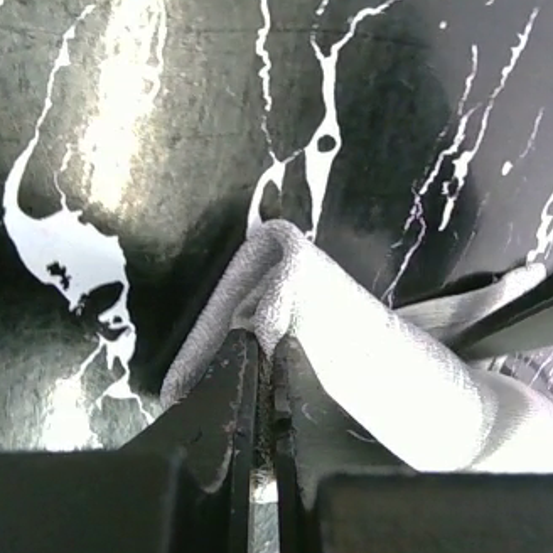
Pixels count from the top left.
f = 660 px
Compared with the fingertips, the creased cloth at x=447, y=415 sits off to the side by 5.5 centimeters to the right.
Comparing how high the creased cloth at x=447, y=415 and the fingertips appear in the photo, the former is lower.
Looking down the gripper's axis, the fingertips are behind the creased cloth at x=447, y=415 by 1.4 centimeters.
